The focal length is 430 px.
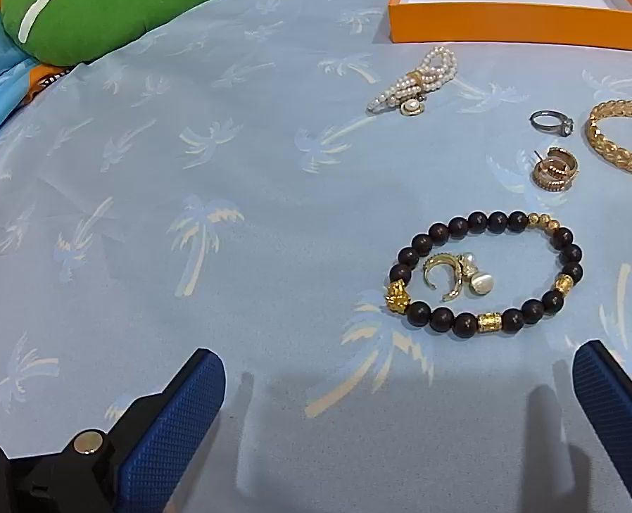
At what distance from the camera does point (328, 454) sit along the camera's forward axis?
12.3 cm

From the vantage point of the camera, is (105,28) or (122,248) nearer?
(122,248)

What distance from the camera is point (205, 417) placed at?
0.11 meters

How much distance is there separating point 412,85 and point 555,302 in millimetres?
152

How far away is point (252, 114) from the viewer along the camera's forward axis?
260 mm

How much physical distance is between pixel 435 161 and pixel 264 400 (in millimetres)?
131

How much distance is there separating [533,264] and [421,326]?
0.05m

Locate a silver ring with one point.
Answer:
(550, 122)

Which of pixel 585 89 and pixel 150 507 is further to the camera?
pixel 585 89

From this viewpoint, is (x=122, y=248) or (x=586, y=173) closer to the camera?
(x=586, y=173)

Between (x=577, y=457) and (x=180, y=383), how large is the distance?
0.362 feet

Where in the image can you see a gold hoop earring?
(551,173)

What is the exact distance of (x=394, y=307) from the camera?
0.15 metres

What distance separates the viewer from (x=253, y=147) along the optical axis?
0.774 feet

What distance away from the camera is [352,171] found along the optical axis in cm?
20.3

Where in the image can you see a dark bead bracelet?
[466,324]

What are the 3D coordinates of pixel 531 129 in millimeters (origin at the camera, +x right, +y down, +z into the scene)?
(108, -64, 193)

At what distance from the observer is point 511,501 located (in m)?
0.10

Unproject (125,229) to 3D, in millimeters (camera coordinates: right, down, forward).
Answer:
(-103, -12, 218)

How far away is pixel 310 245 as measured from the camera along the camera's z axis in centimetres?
17.8

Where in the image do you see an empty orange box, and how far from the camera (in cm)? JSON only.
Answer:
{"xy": [523, 29], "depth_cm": 24.8}
